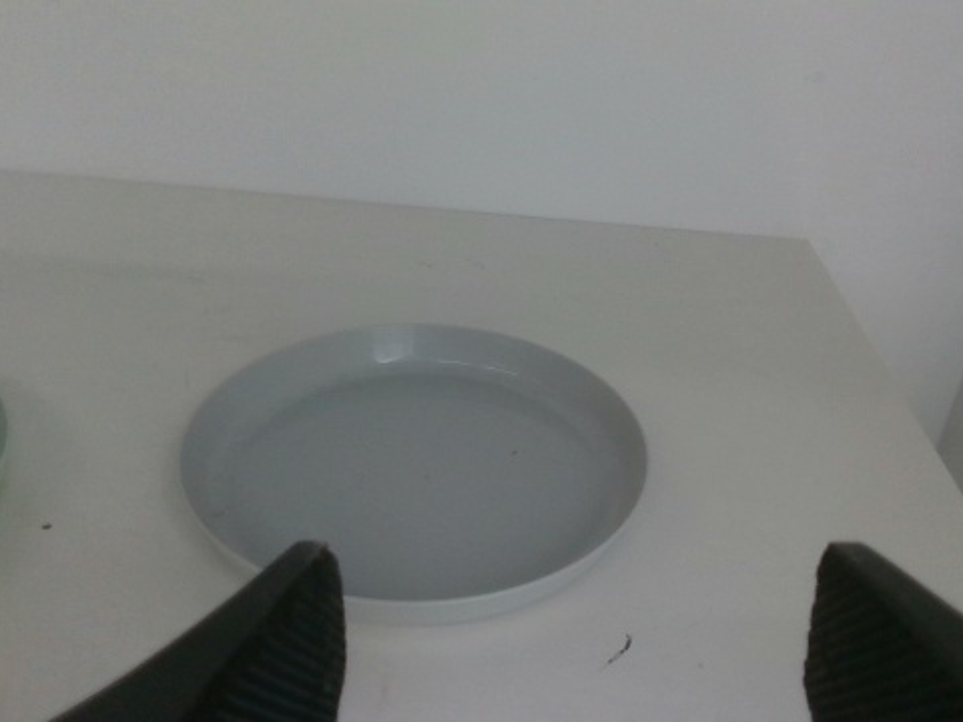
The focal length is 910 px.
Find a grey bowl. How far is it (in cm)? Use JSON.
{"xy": [414, 462], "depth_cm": 39.4}
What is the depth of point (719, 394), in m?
0.467
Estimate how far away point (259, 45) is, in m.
0.586
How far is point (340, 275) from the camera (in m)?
0.544
